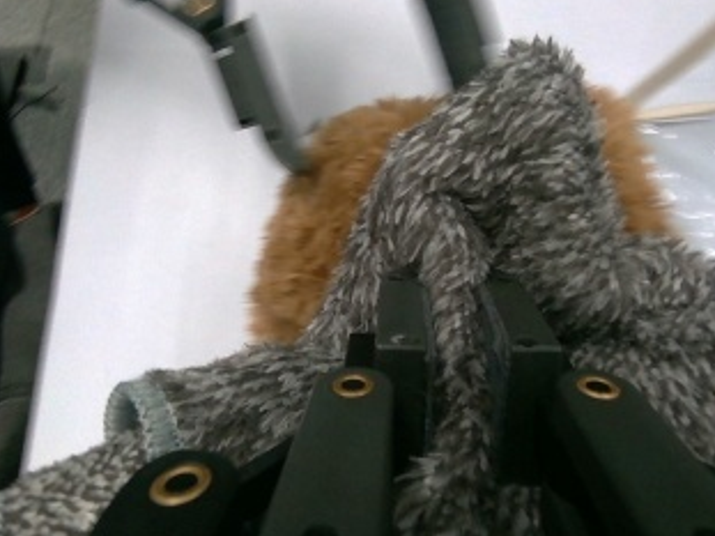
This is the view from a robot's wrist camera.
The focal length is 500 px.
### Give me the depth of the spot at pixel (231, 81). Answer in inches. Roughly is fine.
5

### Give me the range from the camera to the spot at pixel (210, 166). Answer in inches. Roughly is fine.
11

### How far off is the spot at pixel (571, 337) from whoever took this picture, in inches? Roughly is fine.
4

